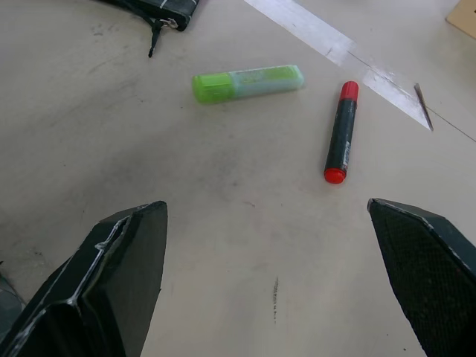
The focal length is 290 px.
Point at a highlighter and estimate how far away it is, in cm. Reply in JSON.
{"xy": [247, 82], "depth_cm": 23.5}
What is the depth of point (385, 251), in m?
0.09
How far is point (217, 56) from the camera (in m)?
0.25
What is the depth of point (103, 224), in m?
0.07
